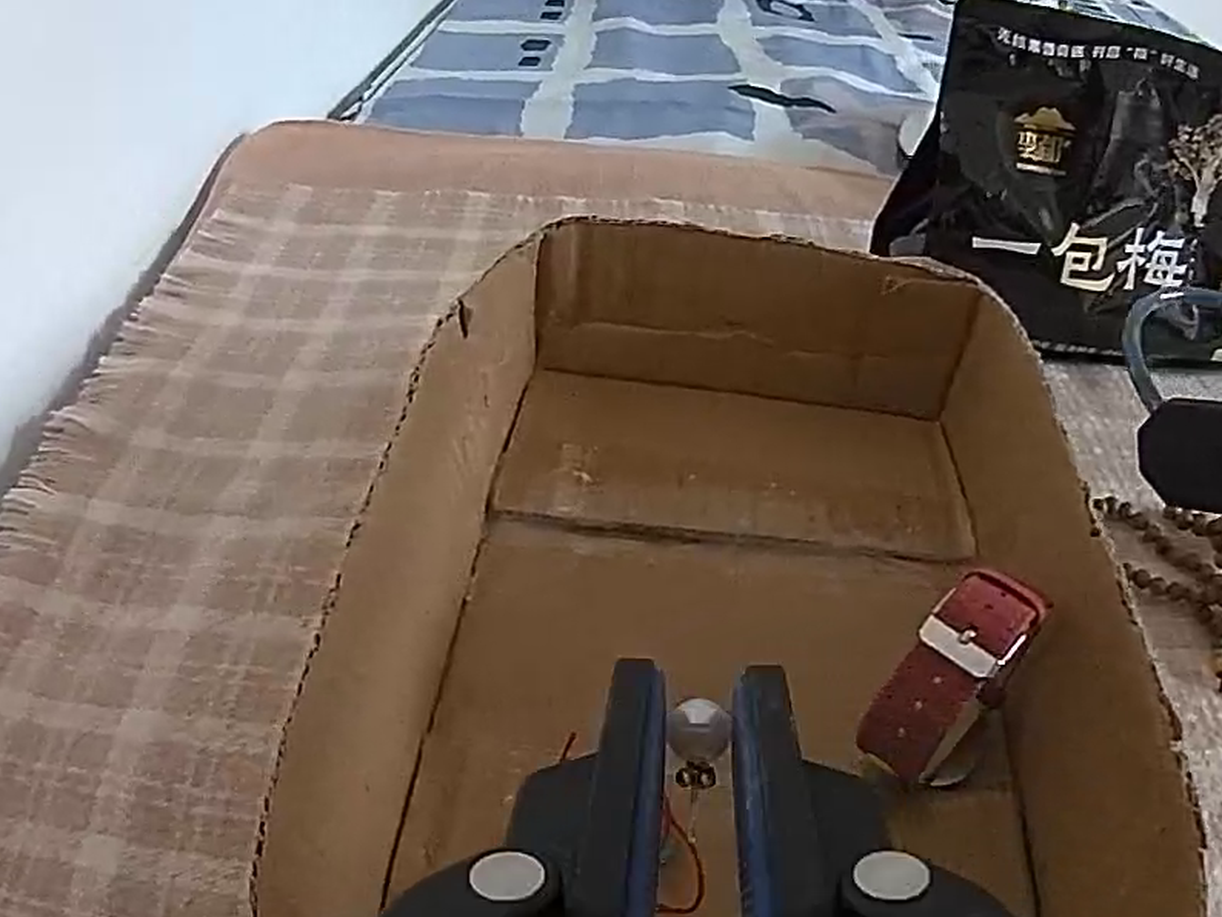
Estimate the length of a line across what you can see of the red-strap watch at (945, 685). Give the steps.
Actual size ≈ 5.3 cm
Edge pixels: (890, 776), (1011, 577)
Size in pixels = √((1011 − 890)² + (776 − 577)²) = 233 px
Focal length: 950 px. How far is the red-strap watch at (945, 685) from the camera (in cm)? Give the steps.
Depth = focal length × actual size ÷ size in pixels = 950 × 5.3 ÷ 233 = 21.6 cm
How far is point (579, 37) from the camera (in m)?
0.782
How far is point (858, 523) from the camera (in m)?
0.301
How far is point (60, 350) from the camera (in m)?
0.329
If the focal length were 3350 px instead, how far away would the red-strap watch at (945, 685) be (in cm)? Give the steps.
Depth = focal length × actual size ÷ size in pixels = 3350 × 5.3 ÷ 233 = 76.2 cm
